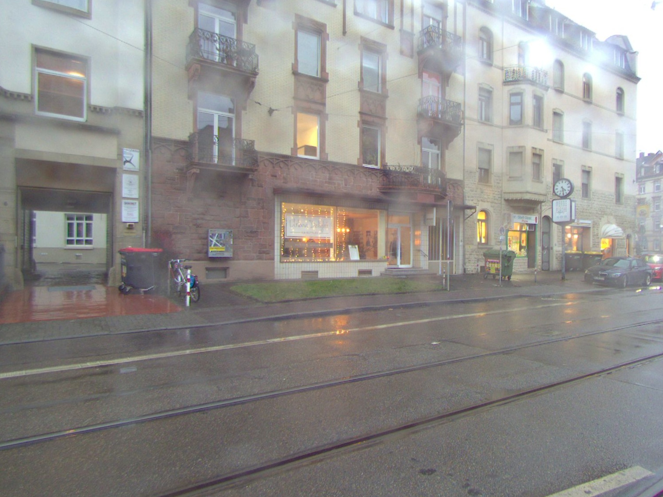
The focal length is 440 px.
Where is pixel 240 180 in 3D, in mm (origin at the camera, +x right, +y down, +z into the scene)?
(-3514, -2548, 17261)

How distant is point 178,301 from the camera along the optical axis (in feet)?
36.8

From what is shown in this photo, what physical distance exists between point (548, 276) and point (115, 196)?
20042mm

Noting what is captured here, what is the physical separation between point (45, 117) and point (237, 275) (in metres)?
7.94

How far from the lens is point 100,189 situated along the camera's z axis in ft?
51.2

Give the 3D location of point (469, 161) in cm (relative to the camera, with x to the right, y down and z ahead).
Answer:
(794, -483, 2481)

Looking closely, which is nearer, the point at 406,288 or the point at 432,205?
the point at 406,288

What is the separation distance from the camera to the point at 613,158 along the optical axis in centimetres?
3385

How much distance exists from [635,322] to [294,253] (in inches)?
508

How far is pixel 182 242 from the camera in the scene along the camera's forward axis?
1641 cm

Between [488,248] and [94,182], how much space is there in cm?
1723

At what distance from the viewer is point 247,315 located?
10.0m

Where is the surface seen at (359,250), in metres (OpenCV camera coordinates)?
(1.63, 0.08, 24.85)

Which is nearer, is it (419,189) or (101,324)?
(101,324)

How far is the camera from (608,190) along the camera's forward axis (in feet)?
110

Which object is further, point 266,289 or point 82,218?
point 82,218

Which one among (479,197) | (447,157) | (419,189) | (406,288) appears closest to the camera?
(406,288)

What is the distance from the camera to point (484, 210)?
84.5ft

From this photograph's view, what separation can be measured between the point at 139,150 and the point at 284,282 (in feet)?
22.0

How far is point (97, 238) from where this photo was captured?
3495 centimetres

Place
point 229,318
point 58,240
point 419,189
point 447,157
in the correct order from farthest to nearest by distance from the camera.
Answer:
point 58,240
point 447,157
point 419,189
point 229,318

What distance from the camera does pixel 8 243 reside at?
13.5 metres

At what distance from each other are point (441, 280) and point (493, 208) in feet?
38.1
